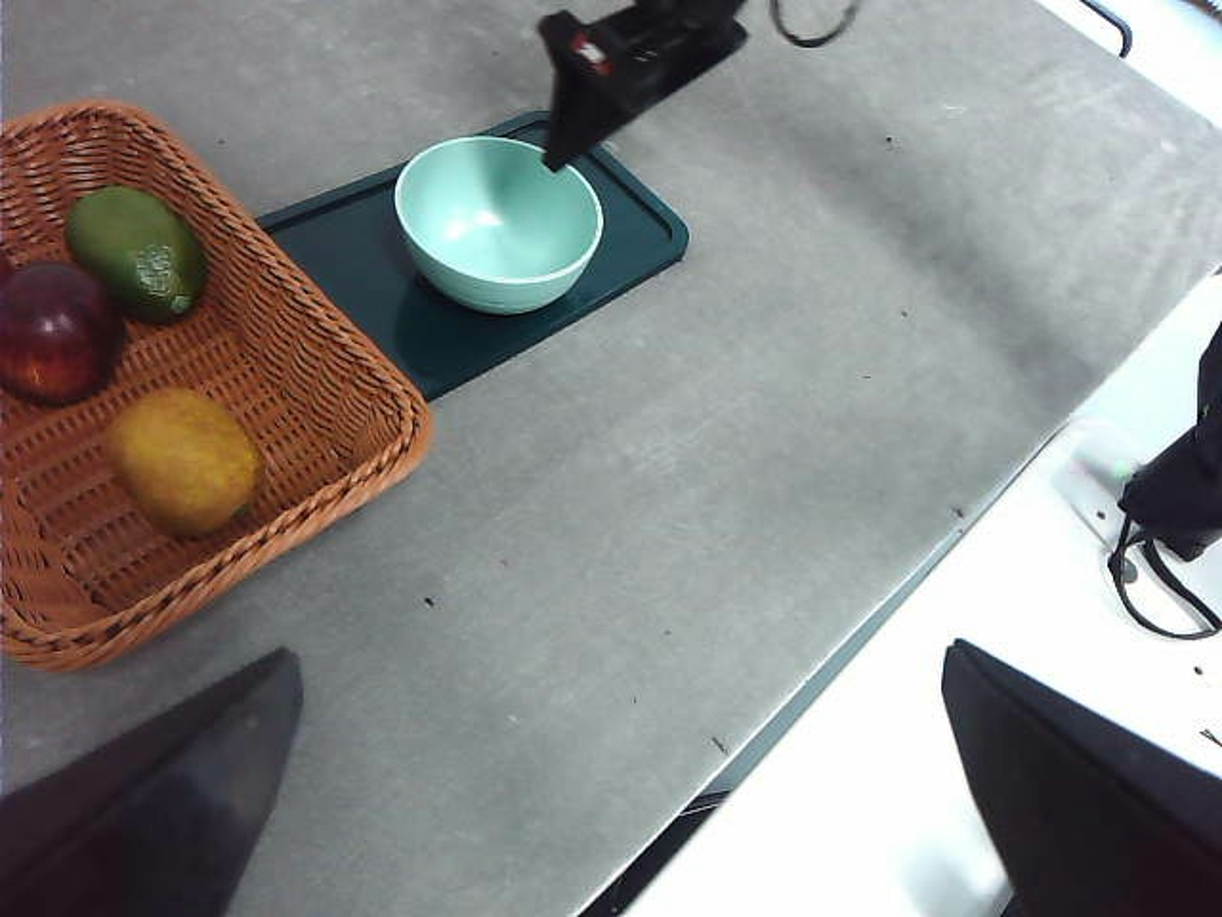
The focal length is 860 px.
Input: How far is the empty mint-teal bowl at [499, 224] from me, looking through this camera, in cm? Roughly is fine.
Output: approximately 57 cm
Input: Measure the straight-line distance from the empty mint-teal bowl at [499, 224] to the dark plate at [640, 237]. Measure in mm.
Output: approximately 97 mm
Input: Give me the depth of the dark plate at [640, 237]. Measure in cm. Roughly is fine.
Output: approximately 60 cm
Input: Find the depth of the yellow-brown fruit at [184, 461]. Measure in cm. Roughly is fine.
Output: approximately 39 cm
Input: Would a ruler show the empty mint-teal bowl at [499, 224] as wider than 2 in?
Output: yes
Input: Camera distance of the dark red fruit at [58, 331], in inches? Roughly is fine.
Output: approximately 16 in
